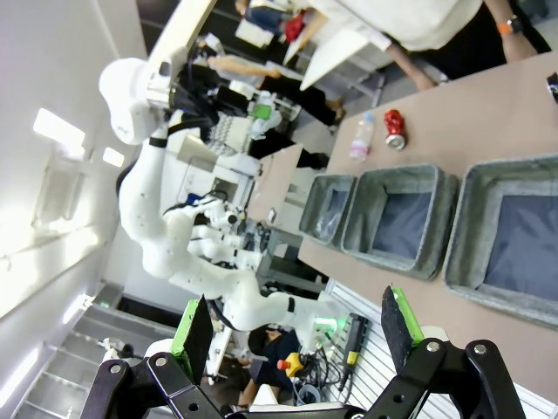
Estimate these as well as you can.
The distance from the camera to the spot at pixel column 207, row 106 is 2 feet.
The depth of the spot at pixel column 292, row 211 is 7 feet.
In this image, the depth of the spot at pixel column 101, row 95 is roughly 9 feet.
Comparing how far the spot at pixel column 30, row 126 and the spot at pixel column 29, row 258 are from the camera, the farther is the spot at pixel column 29, row 258.
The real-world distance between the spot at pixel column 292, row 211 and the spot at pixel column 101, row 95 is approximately 8 feet.
